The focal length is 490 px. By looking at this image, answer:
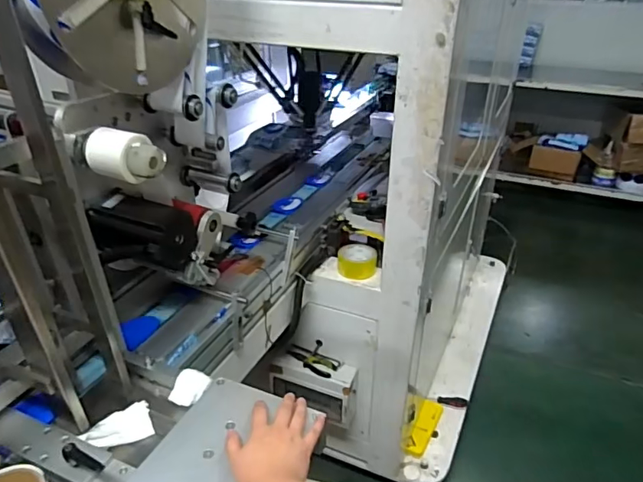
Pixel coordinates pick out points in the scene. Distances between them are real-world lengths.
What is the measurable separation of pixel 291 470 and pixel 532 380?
62.34 inches

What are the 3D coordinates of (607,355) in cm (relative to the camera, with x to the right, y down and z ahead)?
(116.1, 46.6, 192.7)

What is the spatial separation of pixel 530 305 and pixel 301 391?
4.837ft

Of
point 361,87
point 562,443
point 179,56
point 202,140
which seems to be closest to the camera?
point 179,56

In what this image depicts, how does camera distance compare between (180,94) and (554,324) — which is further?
(554,324)

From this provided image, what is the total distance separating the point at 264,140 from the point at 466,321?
43.99 inches

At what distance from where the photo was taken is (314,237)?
1.263m

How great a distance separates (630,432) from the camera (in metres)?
1.805

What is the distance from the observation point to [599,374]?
1880 mm

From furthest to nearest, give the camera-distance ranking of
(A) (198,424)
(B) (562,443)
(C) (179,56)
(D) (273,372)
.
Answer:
1. (B) (562,443)
2. (D) (273,372)
3. (C) (179,56)
4. (A) (198,424)

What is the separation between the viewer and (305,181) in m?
1.457

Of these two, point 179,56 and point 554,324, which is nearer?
point 179,56

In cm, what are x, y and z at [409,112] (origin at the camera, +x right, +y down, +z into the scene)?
(16.6, -23.9, 94.6)

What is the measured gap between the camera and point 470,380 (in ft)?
5.790

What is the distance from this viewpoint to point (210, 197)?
3.456 feet

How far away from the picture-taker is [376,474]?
1472 millimetres

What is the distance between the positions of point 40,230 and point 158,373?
0.280 m

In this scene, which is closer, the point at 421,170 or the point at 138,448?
the point at 138,448

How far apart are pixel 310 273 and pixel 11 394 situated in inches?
28.23

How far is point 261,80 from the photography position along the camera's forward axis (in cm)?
158.9

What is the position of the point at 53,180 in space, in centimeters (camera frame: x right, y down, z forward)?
(-31.8, -7.0, 59.9)

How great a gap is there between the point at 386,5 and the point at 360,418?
1038 millimetres

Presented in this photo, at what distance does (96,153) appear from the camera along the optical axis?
2.463ft
